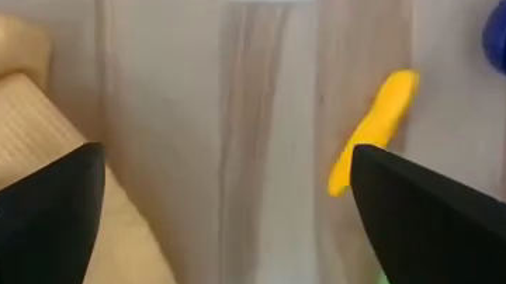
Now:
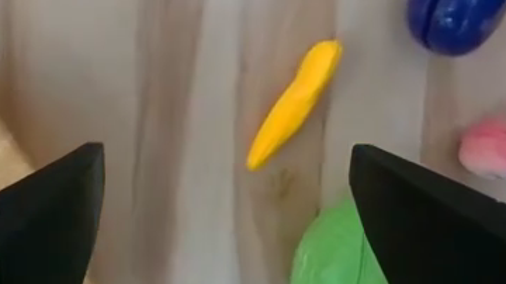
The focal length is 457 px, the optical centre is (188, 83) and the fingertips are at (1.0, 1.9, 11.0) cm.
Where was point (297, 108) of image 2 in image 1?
[375, 137]
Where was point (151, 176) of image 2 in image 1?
[235, 203]
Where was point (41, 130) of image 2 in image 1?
[135, 164]
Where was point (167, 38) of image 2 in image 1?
[247, 73]
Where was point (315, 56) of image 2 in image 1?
[392, 86]
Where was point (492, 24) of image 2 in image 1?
out of view
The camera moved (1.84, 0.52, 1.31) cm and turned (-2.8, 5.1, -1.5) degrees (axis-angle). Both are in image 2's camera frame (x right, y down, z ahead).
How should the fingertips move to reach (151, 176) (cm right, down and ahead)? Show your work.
In image 1: (235, 203)
Lens distortion: small
Corrected for the turn = (235, 203) rotated by (2.8, -5.1, 1.5) degrees = (191, 180)
Shift in x = 191 - 151 = 40 px
Pixels from centre = 191 - 188 = 3 px
Depth = (focal length · move right - pixels from centre · move ahead) / shift = (457 · 1.84 - 3 · 1.31) / 40 = (840.88 - 3.93) / 40 = 836.95 / 40 = 20.9 cm
Right of the camera = (x - centre x) · depth / focal length = (151 - 188) · 20.9 / 457 = -1.7 cm
Down from the camera = (y - centre y) · depth / focal length = (176 - 83) · 20.9 / 457 = 4.3 cm
Offset = (right, down, depth) - fingertips = (-1.7, 4.3, 20.9) - (1.0, 1.9, 11.0) = (-2.7, 2.4, 9.9) cm
Between the fingers? no
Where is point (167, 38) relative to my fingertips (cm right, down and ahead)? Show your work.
In image 1: (247, 73)
Lens distortion: small
Corrected for the turn = (247, 73) rotated by (2.8, -5.1, 1.5) degrees = (207, 52)
Shift in x = 207 - 167 = 40 px
Pixels from centre = 207 - 188 = 19 px
Depth = (focal length · move right - pixels from centre · move ahead) / shift = (457 · 1.84 - 19 · 1.31) / 40 = (840.88 - 24.89) / 40 = 815.99 / 40 = 20.4 cm
Right of the camera = (x - centre x) · depth / focal length = (167 - 188) · 20.4 / 457 = -0.9 cm
Down from the camera = (y - centre y) · depth / focal length = (38 - 83) · 20.4 / 457 = -2.0 cm
Offset = (right, down, depth) - fingertips = (-0.9, -2.0, 20.4) - (1.0, 1.9, 11.0) = (-1.9, -3.9, 9.4) cm
Between the fingers? no
